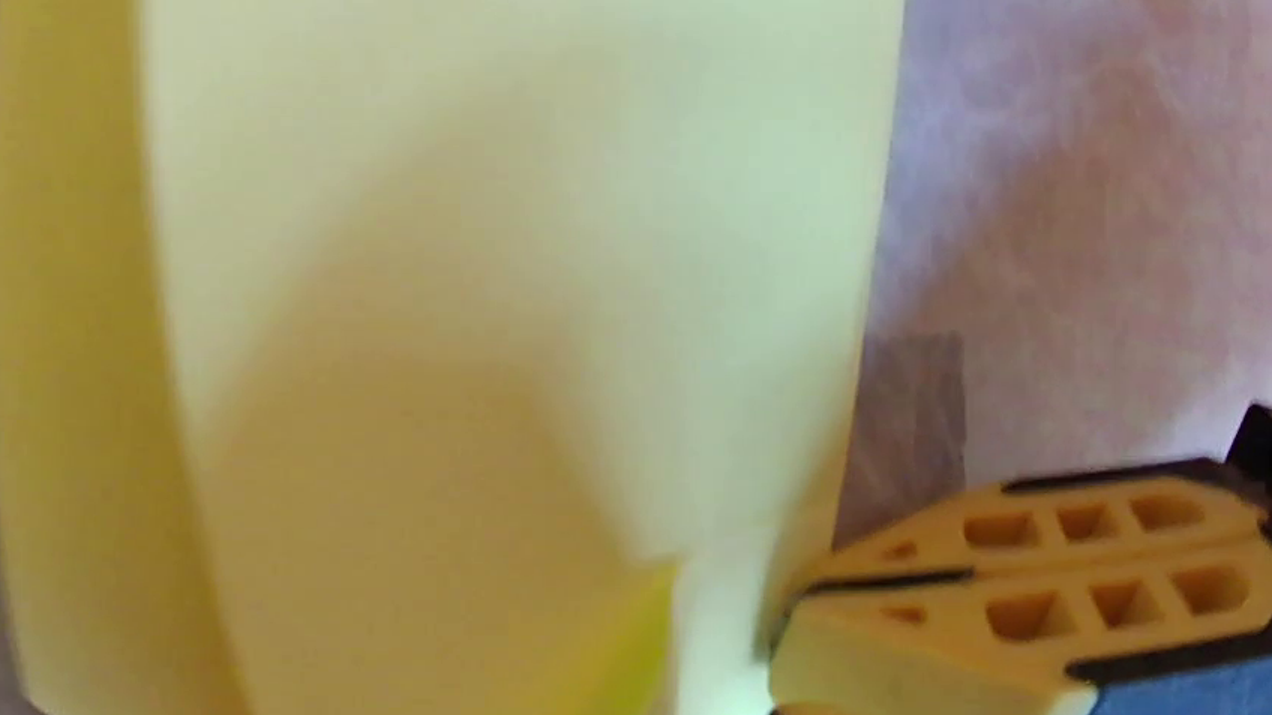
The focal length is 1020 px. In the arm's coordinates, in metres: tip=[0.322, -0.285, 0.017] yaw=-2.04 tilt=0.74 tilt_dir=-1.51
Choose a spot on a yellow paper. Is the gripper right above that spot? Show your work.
Yellow paper: at (111, 610)
Where the gripper would land: (562, 688)
Error right in the picture ≈ -0.040 m
Error up in the picture ≈ 0.018 m
Picture right, in the arm's axes = (cos(yaw), sin(yaw)) = (cos(-2.04), sin(-2.04)) = (-0.452, -0.892)
Picture up, in the arm's axes = (-sin(yaw), cos(yaw)) = (0.892, -0.452)
Move = error right × picture right + error up × picture up = -0.040 × (-0.452, -0.892) + 0.018 × (0.892, -0.452) = (0.034, 0.028) m
New position = tip + move = (0.322, -0.285) + (0.034, 0.028) = (0.356, -0.257) m
Length of the move = √(0.034² + 0.028²) = 0.044 m
Lined up (within 0.02 m)? 0.044 ≥ 0.02, so no
